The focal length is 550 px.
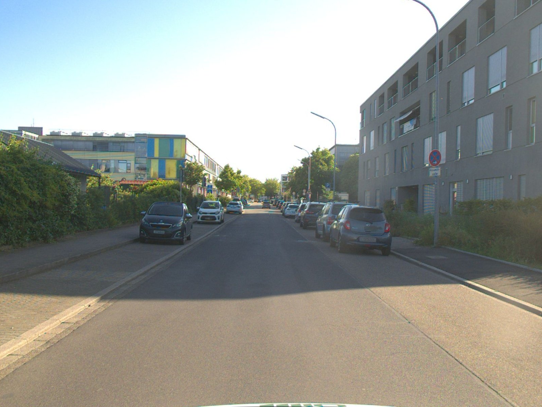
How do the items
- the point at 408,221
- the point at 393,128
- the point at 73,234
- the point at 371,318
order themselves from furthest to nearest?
the point at 393,128, the point at 408,221, the point at 73,234, the point at 371,318

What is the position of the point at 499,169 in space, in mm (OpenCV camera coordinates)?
(13961, -1993, 33289)

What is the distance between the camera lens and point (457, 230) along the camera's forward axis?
64.4 ft

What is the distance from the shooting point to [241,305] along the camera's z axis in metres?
8.20

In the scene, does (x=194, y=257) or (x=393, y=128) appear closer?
(x=194, y=257)

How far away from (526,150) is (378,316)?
1023 inches

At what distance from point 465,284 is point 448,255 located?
501cm

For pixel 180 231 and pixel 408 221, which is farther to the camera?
pixel 408 221

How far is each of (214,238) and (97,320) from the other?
16.6m

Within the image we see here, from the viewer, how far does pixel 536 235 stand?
15.0 m

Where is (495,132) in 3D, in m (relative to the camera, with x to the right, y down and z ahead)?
(14.02, -4.23, 33.99)

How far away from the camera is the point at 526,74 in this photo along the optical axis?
30.1m

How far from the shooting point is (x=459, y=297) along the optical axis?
9515mm

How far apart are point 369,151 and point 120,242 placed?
196ft

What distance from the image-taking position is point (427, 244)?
20.0 metres

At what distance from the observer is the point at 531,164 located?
96.5 ft

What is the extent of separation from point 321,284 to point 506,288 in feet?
12.2

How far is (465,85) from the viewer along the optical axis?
39194 millimetres

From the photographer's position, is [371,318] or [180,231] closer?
[371,318]

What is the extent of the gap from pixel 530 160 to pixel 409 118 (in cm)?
2926

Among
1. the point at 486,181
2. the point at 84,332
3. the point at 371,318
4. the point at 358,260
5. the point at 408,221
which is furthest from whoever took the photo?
the point at 486,181

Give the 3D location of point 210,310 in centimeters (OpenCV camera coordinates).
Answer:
(-85, 143, 769)

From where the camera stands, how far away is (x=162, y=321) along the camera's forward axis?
7080 mm
